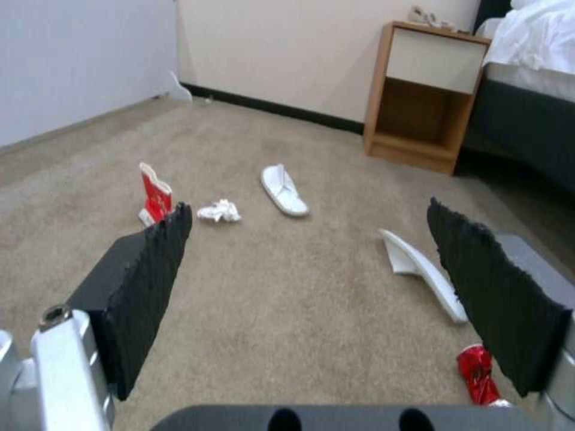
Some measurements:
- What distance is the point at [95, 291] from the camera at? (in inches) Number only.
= 3.0
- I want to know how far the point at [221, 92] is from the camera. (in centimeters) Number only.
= 172.2
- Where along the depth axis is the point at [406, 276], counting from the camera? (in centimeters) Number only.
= 69.3
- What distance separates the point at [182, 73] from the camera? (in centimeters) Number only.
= 172.7
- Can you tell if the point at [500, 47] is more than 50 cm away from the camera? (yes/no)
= yes
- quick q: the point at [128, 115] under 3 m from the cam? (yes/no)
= yes
